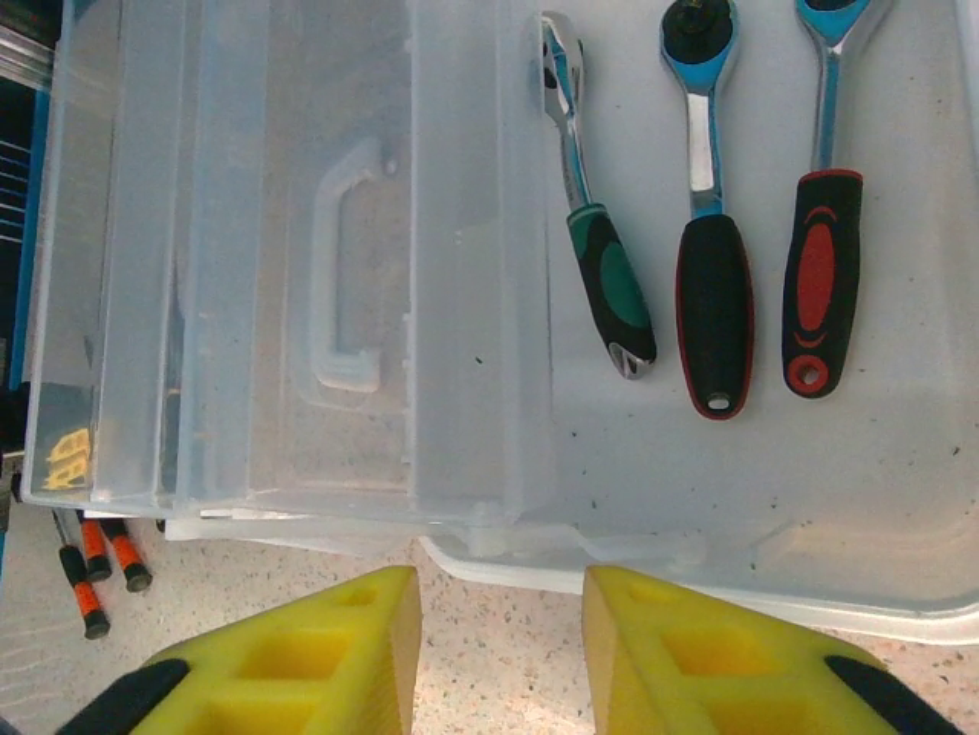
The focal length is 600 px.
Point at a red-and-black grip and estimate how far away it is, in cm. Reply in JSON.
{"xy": [823, 253], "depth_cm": 17.3}
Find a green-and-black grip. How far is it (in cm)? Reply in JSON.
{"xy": [617, 302], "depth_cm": 21.1}
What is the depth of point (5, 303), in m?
0.68
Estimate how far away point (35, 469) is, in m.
0.23
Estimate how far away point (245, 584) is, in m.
0.35
